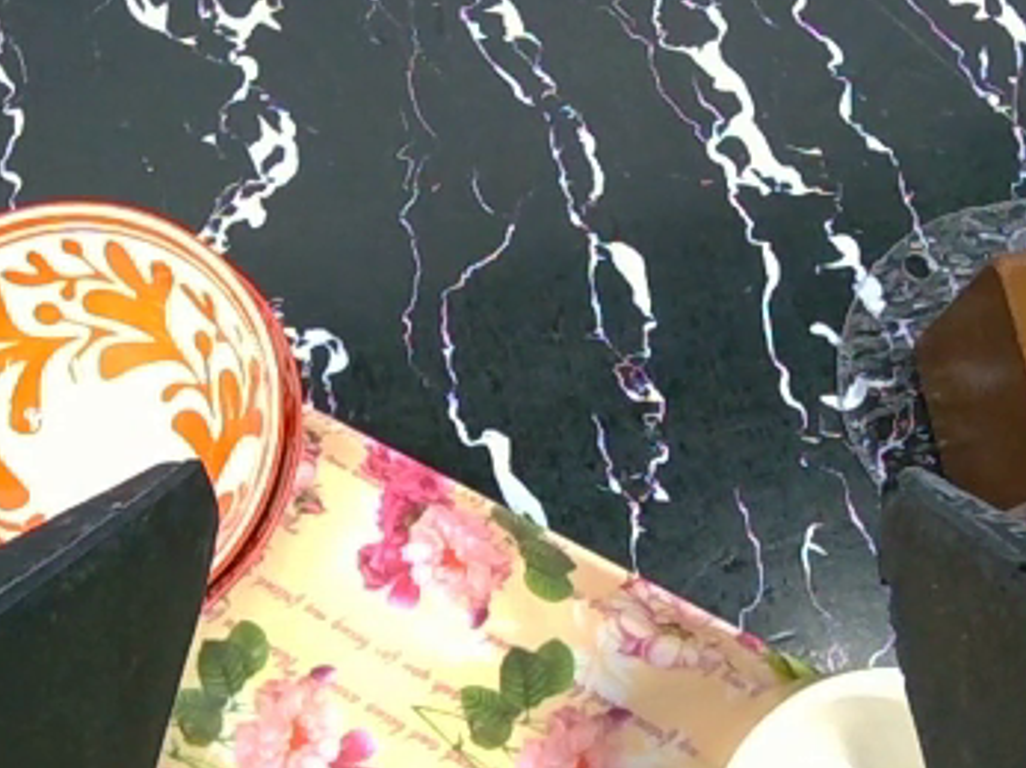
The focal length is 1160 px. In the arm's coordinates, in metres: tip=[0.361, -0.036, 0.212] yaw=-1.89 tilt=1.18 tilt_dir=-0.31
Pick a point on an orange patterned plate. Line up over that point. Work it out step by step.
Orange patterned plate: pixel (66, 350)
Where the gripper would land: (561, 623)
Gap right in the image ≈ -0.142 m
Gap up in the image ≈ 0.072 m
Image right, in the arm's axes = (cos(yaw), sin(yaw)) = (cos(-1.89), sin(-1.89)) = (-0.314, -0.949)
Image up, in the arm's axes = (-sin(yaw), cos(yaw)) = (0.949, -0.314)
Move = gap right · image right + gap up · image up = -0.142 · (-0.314, -0.949) + 0.072 · (0.949, -0.314) = (0.113, 0.112) m
Target = tip + move = (0.361, -0.036) + (0.113, 0.112) = (0.474, 0.076) m
Length of the move = √(0.113² + 0.112²) = 0.159 m
Lined up to begin with (within 0.02 m)? 0.159 ≥ 0.02, so no
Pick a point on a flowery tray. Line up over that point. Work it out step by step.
Flowery tray: pixel (436, 698)
Where the gripper would land: (561, 623)
Gap right in the image ≈ -0.036 m
Gap up in the image ≈ -0.021 m
Image right, in the arm's axes = (cos(yaw), sin(yaw)) = (cos(-1.89), sin(-1.89)) = (-0.314, -0.949)
Image up, in the arm's axes = (-sin(yaw), cos(yaw)) = (0.949, -0.314)
Move = gap right · image right + gap up · image up = -0.036 · (-0.314, -0.949) + (-0.021) · (0.949, -0.314) = (-0.009, 0.041) m
Target = tip + move = (0.361, -0.036) + (-0.009, 0.041) = (0.352, 0.005) m
Length of the move = √((-0.009)² + 0.041²) = 0.042 m
Lined up to begin with (within 0.02 m)? 0.042 ≥ 0.02, so no
